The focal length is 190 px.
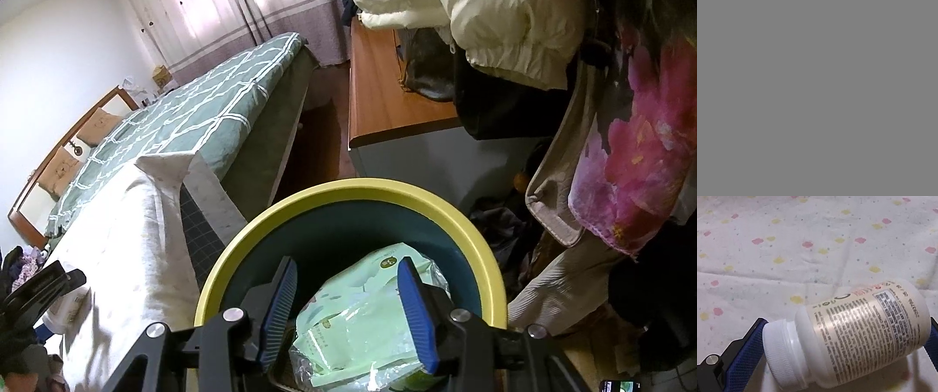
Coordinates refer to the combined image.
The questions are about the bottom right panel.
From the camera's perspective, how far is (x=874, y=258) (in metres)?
0.154

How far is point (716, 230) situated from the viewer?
17.7 centimetres

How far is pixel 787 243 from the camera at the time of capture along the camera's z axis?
0.538 feet

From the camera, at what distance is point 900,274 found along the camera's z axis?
5.73 inches

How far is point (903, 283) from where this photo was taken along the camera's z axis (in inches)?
3.66

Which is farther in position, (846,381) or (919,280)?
(919,280)

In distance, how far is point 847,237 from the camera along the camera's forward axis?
0.164 m

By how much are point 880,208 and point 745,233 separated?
145 millimetres

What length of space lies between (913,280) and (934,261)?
3.5 centimetres

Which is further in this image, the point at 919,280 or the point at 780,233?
the point at 780,233

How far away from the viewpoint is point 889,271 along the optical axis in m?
0.147

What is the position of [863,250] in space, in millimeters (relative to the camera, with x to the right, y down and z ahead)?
(40, -38, 158)

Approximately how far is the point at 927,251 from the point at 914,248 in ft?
0.048

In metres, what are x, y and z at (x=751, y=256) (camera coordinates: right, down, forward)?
(-0.061, -0.032, 0.159)

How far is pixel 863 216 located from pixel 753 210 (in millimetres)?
121

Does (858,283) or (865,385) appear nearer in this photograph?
(865,385)

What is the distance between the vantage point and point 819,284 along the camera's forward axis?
14.4 centimetres
